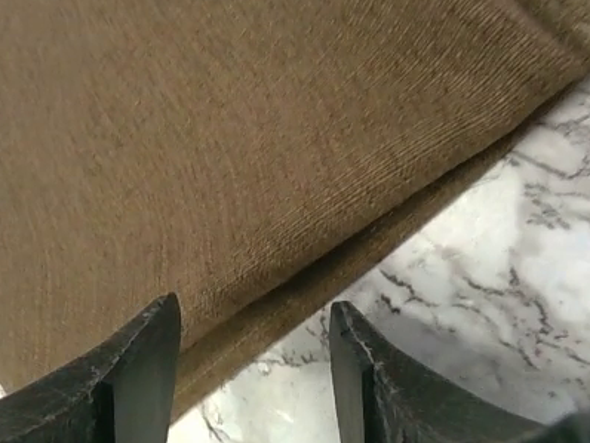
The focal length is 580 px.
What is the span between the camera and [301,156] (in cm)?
15.6

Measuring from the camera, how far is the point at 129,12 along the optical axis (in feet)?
0.653

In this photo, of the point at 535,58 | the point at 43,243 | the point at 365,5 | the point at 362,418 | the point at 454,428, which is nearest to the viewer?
the point at 454,428

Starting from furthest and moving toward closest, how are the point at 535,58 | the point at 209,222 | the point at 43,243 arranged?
the point at 43,243 > the point at 209,222 > the point at 535,58

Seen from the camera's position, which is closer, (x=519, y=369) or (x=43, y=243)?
(x=519, y=369)

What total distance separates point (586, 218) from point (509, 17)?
46 mm

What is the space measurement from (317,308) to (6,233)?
0.167 metres

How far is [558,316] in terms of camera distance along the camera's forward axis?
0.429 feet

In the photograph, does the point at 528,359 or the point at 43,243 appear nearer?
the point at 528,359

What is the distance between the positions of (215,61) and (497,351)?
11.4 centimetres

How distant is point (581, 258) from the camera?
12.7cm

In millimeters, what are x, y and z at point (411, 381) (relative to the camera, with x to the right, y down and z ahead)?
(18, 25, 91)

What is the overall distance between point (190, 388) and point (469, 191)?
0.390ft

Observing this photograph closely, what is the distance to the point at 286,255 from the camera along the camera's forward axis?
15.6 centimetres

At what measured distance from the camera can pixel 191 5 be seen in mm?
182

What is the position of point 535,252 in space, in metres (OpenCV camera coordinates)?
(0.054, 0.007, 0.133)

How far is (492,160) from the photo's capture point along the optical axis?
13.8 centimetres

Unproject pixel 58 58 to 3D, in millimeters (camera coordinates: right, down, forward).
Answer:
(-94, -65, 229)

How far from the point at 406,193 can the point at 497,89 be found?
0.031m

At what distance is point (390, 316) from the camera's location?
0.156 m

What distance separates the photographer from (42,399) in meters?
0.083

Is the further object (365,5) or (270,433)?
(270,433)
